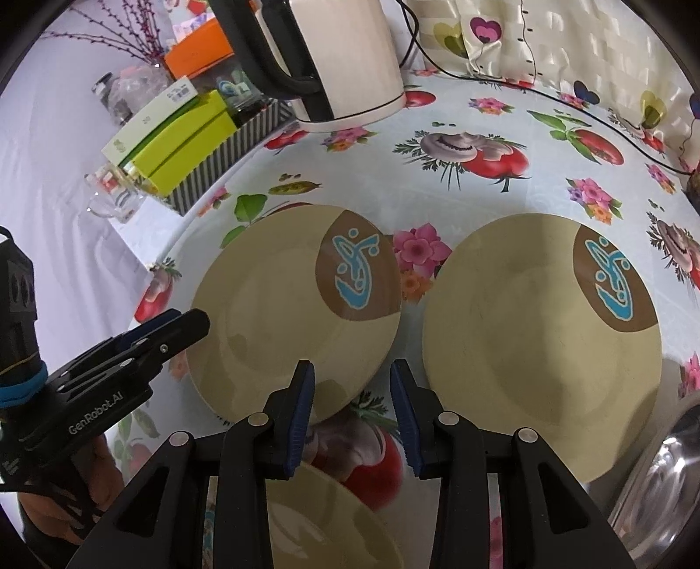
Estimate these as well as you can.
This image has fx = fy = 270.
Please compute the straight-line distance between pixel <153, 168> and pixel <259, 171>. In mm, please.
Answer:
155 mm
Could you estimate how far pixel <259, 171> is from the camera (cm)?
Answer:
26.5 cm
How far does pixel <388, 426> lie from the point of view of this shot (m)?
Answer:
0.122 m
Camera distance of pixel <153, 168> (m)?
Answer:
0.250 m
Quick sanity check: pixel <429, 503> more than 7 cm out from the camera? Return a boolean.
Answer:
True
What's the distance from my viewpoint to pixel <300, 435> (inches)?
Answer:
3.1 in
